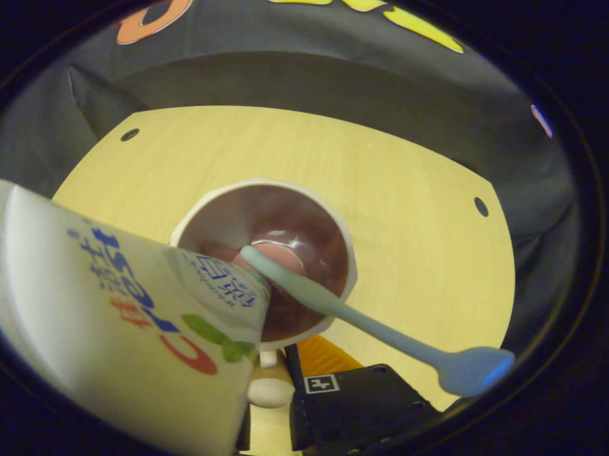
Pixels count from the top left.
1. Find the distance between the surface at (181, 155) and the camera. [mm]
approx. 291 millimeters
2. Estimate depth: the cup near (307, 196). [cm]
approx. 9.2 centimeters
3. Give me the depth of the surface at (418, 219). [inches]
approx. 11.8 inches
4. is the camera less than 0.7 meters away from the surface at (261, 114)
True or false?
true
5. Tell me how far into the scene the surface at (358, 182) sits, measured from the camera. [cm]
approx. 31.2 centimeters
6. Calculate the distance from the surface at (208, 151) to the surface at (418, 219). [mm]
approx. 380 millimeters
